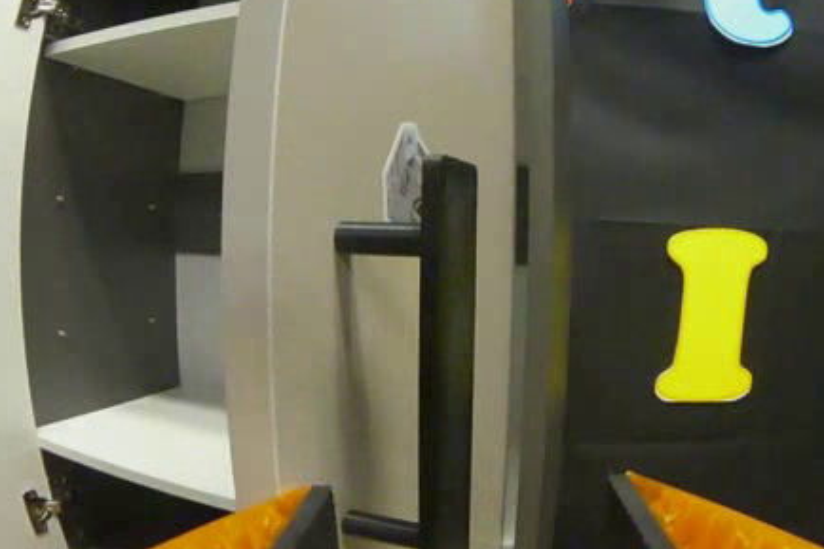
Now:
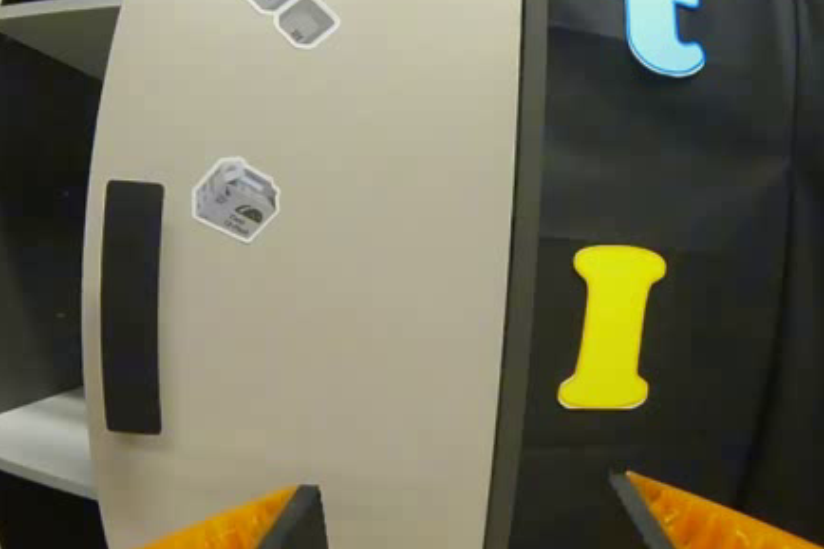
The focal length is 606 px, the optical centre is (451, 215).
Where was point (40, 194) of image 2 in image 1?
[135, 212]
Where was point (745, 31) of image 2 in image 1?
out of view
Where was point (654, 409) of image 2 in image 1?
[758, 400]
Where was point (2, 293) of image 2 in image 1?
[89, 300]
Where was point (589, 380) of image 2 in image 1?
[688, 372]
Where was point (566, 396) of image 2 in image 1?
[664, 389]
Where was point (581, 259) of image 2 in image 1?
[675, 244]
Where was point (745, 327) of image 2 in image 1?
out of view
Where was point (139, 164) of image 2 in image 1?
moved
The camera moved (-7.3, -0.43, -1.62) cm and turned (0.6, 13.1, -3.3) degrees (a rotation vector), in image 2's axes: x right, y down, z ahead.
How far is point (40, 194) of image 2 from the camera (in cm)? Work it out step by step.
Same point in image 1: (135, 212)
Lens distortion: too large to triangulate
Depth ≈ 56.4 cm
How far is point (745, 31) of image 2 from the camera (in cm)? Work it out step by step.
Same point in image 1: out of view, so can't triangulate
Depth ≈ 101.1 cm
